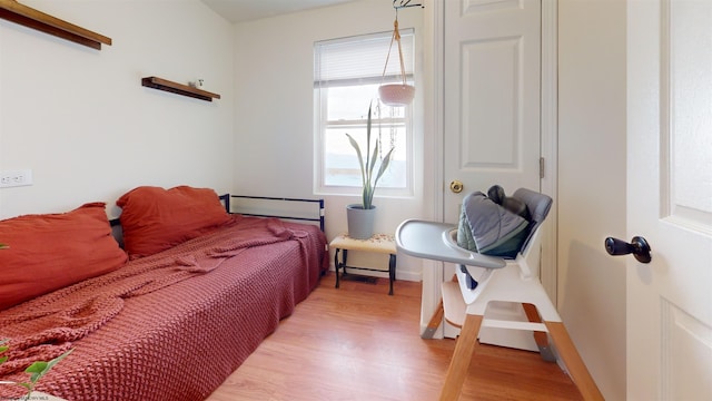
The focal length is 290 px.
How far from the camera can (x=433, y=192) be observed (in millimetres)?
1772

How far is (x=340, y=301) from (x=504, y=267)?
1500 mm

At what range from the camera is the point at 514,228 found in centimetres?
105

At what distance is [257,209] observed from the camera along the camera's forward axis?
10.6 feet

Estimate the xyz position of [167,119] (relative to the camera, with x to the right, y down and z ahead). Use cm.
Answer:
(-158, -68, 247)

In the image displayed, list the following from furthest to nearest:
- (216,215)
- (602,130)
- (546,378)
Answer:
(216,215), (546,378), (602,130)

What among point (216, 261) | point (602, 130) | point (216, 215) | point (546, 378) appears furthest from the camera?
point (216, 215)

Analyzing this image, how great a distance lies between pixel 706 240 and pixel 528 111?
51.2 inches

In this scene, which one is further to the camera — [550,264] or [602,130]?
[550,264]

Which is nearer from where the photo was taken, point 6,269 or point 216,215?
point 6,269

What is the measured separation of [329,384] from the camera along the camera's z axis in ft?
4.72

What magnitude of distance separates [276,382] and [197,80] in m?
2.58

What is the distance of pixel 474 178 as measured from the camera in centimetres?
171

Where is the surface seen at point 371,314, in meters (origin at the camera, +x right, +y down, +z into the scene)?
(0.11, 0.82, 2.12)

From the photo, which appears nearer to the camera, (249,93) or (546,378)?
(546,378)

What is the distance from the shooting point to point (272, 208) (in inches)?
125

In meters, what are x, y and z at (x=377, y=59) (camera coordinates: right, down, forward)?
(0.20, -1.32, 2.76)

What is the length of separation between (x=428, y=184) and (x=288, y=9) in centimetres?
235

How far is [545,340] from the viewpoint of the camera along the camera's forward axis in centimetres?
158

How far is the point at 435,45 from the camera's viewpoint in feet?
5.65

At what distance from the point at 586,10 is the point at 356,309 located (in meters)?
2.13

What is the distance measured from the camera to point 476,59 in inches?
65.8

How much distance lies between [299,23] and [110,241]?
97.9 inches
